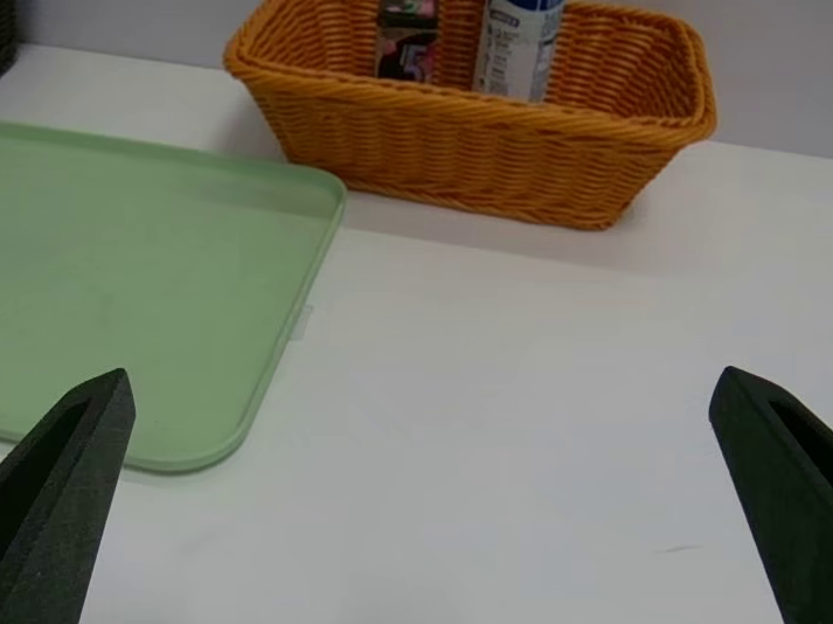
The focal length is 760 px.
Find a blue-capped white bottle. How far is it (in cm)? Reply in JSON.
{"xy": [527, 39], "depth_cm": 47.1}
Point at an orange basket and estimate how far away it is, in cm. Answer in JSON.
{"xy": [553, 161], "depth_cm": 44.9}
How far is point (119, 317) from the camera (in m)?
0.414
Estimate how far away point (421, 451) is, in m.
0.360
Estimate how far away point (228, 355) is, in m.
0.396
